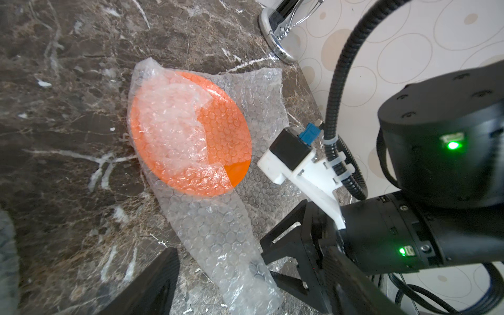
The glossy orange dinner plate at <236, 171> is located 144 mm from the end effector's fingertips.
